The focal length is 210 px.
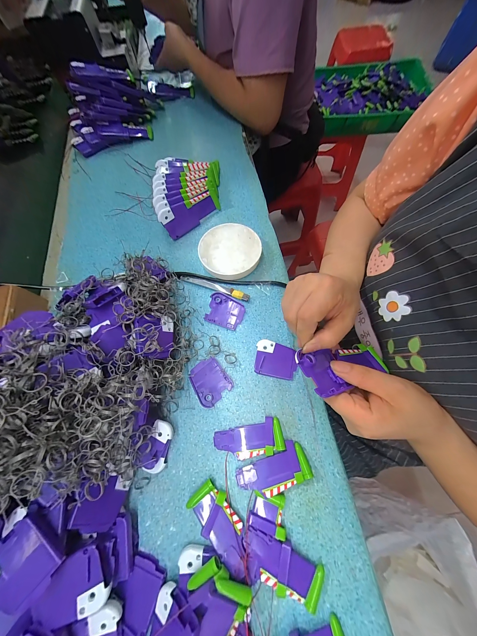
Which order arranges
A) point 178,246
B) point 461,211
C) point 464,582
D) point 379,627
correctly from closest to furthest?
point 461,211
point 379,627
point 178,246
point 464,582

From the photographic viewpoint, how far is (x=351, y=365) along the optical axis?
0.211 metres

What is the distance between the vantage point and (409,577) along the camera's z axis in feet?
1.620

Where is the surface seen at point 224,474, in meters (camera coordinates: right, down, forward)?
(-0.018, 0.204, 0.268)

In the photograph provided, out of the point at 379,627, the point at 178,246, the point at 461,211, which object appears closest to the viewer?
the point at 461,211

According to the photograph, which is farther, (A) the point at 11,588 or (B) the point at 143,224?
(B) the point at 143,224

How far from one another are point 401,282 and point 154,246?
1.281 ft

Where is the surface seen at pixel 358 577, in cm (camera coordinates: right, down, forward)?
(13.2, 28.8, 22.7)

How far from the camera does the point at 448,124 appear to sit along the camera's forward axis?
0.191 m

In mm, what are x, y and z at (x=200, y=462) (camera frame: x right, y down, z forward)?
(-50, 192, 273)

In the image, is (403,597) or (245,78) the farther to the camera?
(403,597)

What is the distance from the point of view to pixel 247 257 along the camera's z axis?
352mm

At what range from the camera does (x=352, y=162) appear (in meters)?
1.118

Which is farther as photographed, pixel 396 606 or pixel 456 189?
pixel 396 606

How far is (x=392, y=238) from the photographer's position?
238 mm

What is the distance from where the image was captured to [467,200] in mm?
175

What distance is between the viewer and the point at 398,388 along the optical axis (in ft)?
0.636

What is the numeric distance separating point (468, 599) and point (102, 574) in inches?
30.43

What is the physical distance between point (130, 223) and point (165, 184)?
0.103 meters

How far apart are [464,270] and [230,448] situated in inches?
12.10

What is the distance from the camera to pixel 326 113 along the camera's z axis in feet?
2.892

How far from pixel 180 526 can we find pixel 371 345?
334mm

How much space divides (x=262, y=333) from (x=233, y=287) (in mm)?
93
